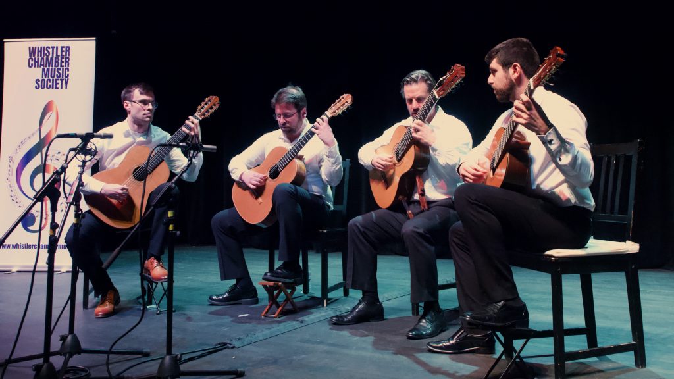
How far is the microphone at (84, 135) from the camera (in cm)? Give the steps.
Opposite edges: (55, 136), (113, 135)
Actual span across the view ≈ 21.7 cm
Apparent span = √((113 − 55)² + (136 − 135)²) = 58 px
Focal length ≈ 560 px
Distance = focal length × actual span ÷ apparent span = 560 × 21.7 ÷ 58 = 209.5 cm
